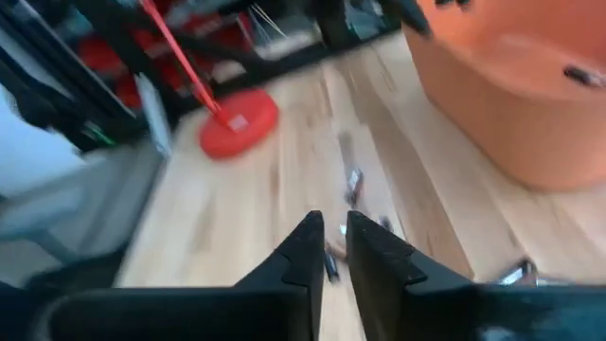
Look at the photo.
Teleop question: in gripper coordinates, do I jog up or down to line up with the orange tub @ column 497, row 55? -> Up
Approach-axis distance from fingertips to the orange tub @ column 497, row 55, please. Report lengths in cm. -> 33.1 centimeters
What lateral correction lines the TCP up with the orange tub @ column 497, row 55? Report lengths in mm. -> Right: 235 millimeters
